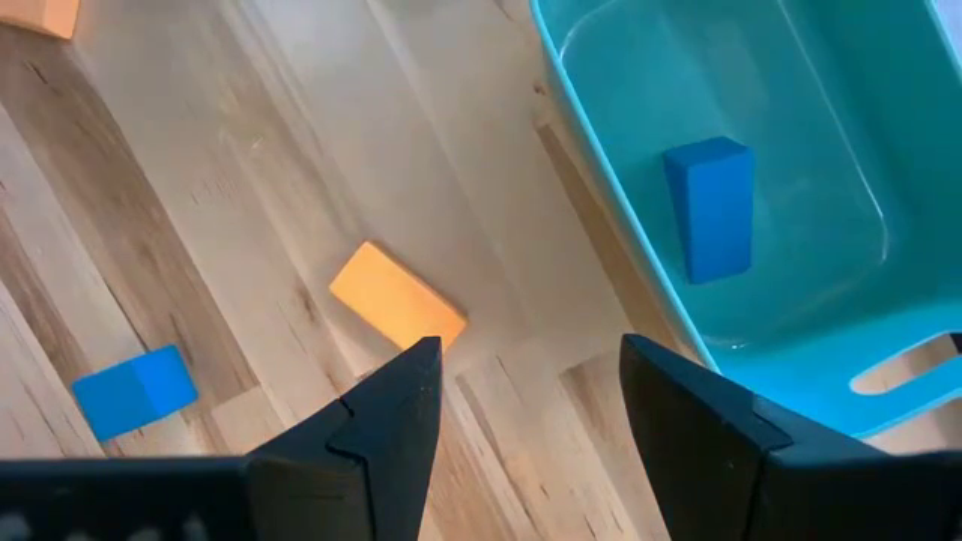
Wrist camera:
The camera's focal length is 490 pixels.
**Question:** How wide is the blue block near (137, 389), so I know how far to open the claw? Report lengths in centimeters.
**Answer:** 2.9 centimeters wide.

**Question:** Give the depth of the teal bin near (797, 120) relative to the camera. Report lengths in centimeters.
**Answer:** The camera is 23.3 centimeters from the teal bin near (797, 120).

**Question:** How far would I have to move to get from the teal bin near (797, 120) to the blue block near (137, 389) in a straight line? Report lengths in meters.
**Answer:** Just about 0.330 meters.

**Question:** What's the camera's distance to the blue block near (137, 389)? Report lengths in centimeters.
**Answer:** I'd say 21.4 centimeters.

